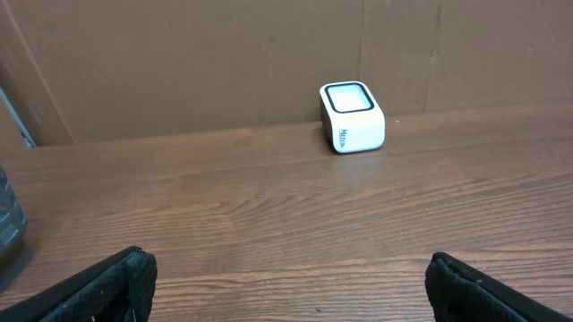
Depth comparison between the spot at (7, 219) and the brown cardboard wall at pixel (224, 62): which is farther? brown cardboard wall at pixel (224, 62)
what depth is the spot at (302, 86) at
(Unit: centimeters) 59.9
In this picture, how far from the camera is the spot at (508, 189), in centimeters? 37.7
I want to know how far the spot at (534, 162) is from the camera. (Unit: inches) 16.7
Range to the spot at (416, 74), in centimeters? 58.8
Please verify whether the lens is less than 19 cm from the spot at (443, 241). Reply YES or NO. NO.
